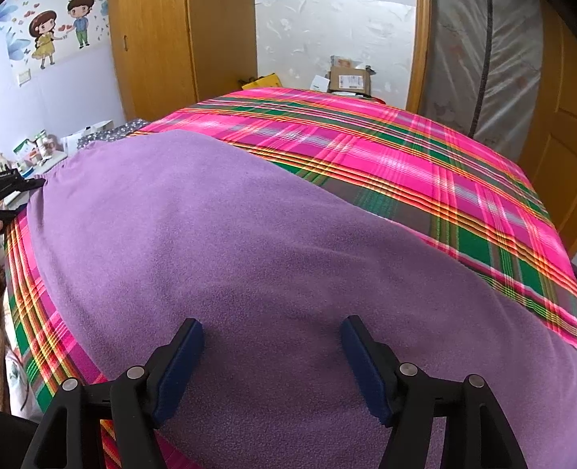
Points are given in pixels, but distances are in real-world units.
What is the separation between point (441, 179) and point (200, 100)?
48.51 inches

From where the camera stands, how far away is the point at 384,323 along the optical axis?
115 millimetres

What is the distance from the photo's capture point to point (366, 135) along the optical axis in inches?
13.49

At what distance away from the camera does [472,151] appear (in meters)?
0.374

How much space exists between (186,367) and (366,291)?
9.7cm

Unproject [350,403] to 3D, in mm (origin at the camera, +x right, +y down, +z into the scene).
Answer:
(28, 72, 87)

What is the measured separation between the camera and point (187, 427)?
0.076 metres

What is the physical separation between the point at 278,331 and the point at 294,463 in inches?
2.50

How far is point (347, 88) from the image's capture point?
1109mm

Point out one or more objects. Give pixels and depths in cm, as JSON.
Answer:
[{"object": "purple cloth", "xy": [235, 254], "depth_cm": 14.4}]

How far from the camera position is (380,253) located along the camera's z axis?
14.5 centimetres

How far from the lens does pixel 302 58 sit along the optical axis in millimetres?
1214

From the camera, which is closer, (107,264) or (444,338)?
(444,338)

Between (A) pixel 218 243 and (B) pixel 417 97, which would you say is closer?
(A) pixel 218 243

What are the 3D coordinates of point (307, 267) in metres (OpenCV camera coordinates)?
(0.011, 0.019, 0.138)

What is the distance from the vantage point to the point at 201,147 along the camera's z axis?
22.7cm

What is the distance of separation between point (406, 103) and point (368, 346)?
1422mm

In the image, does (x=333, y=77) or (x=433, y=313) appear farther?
(x=333, y=77)
